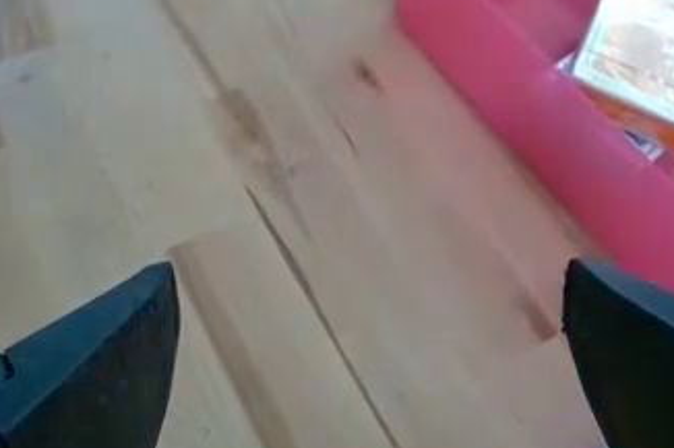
Suppose the arm on whichever side of the frame is closer handles the card pack. Is that the left-side arm?
No.
If a vertical line through the gripper splits the frame and I delete the piece holding the card pack, is it the left or right piece that gets deleted?
Right.
Does the pink tray near (658,211) lie within pixel columns width / 2 to width?
Yes.
Suppose the arm on whichever side of the frame is closer handles the pink tray near (658,211). Is that the left-side arm?
No.
